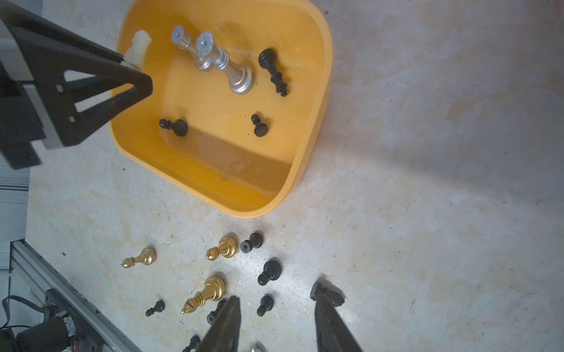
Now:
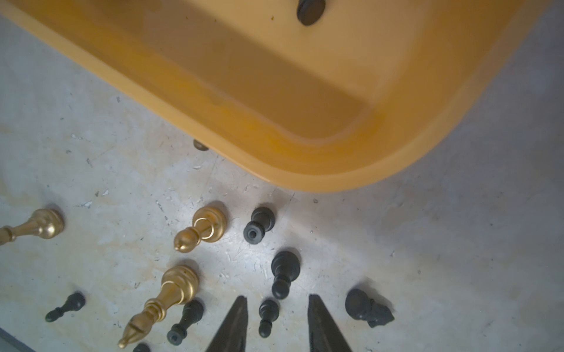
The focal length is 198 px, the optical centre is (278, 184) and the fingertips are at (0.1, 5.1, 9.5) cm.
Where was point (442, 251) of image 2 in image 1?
[365, 250]
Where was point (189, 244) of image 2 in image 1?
[213, 255]
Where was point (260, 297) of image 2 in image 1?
[261, 294]
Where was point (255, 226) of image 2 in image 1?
[246, 242]
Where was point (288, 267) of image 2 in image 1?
[270, 268]
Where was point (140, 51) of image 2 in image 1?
[191, 160]
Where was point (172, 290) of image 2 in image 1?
[209, 289]
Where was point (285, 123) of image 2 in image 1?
[259, 184]
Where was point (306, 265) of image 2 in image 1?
[285, 268]
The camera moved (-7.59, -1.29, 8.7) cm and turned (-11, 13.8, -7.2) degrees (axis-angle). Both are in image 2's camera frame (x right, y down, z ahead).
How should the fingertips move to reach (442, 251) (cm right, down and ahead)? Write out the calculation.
Match in image 1: (365, 250)
Lens distortion: small
With the camera's turn undone = (365, 250) rotated by (11, -13.8, 7.2) degrees = (305, 213)
Shift in x = 305 − 442 = -137 px
Pixels from centre = 305 − 278 = 27 px
Depth = (focal length × move right − pixels from centre × move ahead) / shift = (198 × (-7.59) − 27 × 8.7) / (-137) = (-1502.82 − 234.9) / (-137) = -1737.72 / (-137) = 12.7 cm
Right of the camera ≈ 10.6 cm
Down from the camera ≈ 4.0 cm
Offset = (right, down, depth) − fingertips = (10.6, 4.0, 12.7) − (0.1, 5.1, 9.5) = (10.5, -1.1, 3.2) cm
Would closing now pinch that exact spot? no
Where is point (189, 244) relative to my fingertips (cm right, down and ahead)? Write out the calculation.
Match in image 1: (213, 255)
Lens distortion: small
With the camera's turn undone = (213, 255) rotated by (11, -13.8, 7.2) degrees = (152, 208)
Shift in x = 152 − 189 = -37 px
Pixels from centre = 152 − 278 = -126 px
Depth = (focal length × move right − pixels from centre × move ahead) / shift = (198 × (-7.59) − (-126) × 8.7) / (-37) = (-1502.82 − (-1096.2)) / (-37) = -406.62 / (-37) = 11.0 cm
Right of the camera ≈ -5.0 cm
Down from the camera ≈ 3.2 cm
Offset = (right, down, depth) − fingertips = (-5.0, 3.2, 11.0) − (0.1, 5.1, 9.5) = (-5.1, -1.9, 1.5) cm
Would closing now pinch that exact spot? no
